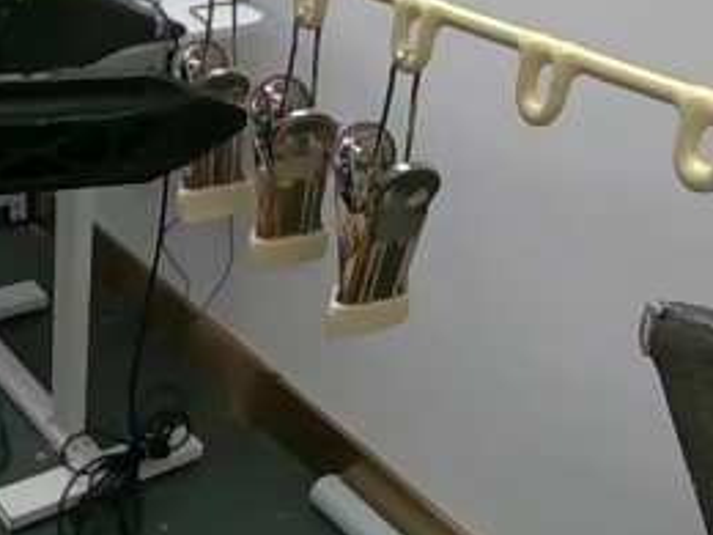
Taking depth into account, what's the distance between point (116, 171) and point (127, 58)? approx. 2.6 centimetres
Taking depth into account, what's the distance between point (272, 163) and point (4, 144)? approx. 7.1 centimetres
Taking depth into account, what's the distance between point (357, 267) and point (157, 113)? approx. 6.5 centimetres
